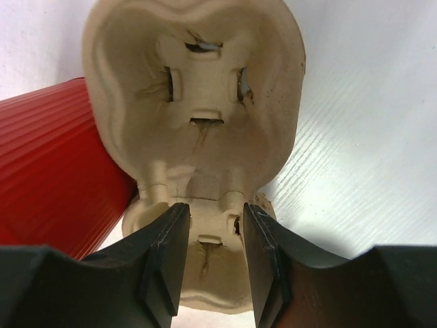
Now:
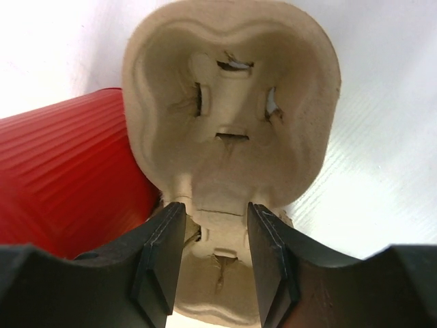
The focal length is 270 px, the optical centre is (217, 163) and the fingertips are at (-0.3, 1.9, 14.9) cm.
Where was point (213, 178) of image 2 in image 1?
[187, 164]
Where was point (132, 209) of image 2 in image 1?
[105, 199]
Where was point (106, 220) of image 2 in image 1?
[77, 211]
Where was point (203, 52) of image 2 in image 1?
[170, 34]
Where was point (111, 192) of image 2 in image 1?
[81, 183]
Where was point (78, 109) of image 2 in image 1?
[44, 100]
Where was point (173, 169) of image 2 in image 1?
[147, 157]
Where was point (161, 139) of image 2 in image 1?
[131, 126]
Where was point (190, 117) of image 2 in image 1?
[162, 102]
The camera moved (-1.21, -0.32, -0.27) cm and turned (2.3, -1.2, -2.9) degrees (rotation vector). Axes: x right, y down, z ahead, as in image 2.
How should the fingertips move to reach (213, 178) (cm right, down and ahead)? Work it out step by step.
In image 1: (187, 164)
Lens distortion: small
Corrected for the turn = (187, 164) rotated by (-2.3, 1.2, 2.9) degrees = (192, 173)
Disparity in x = 192 − 213 = -21 px
Pixels from centre = 192 − 217 = -25 px
Depth = (focal length × move right − pixels from centre × move ahead) ÷ disparity = (270 × (-1.21) − (-25) × (-0.27)) ÷ (-21) = (-326.7 − 6.75) ÷ (-21) = -333.45 ÷ (-21) = 15.9 cm
Right of the camera = (x − centre x) × depth ÷ focal length = (213 − 217) × 15.9 ÷ 270 = -0.2 cm
Down from the camera = (y − centre y) × depth ÷ focal length = (178 − 163) × 15.9 ÷ 270 = 0.9 cm
Offset = (right, down, depth) − fingertips = (-0.2, 0.9, 15.9) − (-0.3, 1.9, 14.9) = (0.1, -1.0, 1.0) cm
Between the fingers? maybe
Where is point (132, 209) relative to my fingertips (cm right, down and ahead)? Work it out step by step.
In image 1: (105, 199)
Lens distortion: small
Corrected for the turn = (105, 199) rotated by (-2.3, 1.2, 2.9) degrees = (109, 204)
Disparity in x = 109 − 132 = -23 px
Pixels from centre = 109 − 217 = -108 px
Depth = (focal length × move right − pixels from centre × move ahead) ÷ disparity = (270 × (-1.21) − (-108) × (-0.27)) ÷ (-23) = (-326.7 − 29.16) ÷ (-23) = -355.86 ÷ (-23) = 15.5 cm
Right of the camera = (x − centre x) × depth ÷ focal length = (132 − 217) × 15.5 ÷ 270 = -4.9 cm
Down from the camera = (y − centre y) × depth ÷ focal length = (209 − 163) × 15.5 ÷ 270 = 2.6 cm
Offset = (right, down, depth) − fingertips = (-4.9, 2.6, 15.5) − (-0.3, 1.9, 14.9) = (-4.6, 0.7, 0.6) cm
Between the fingers? maybe
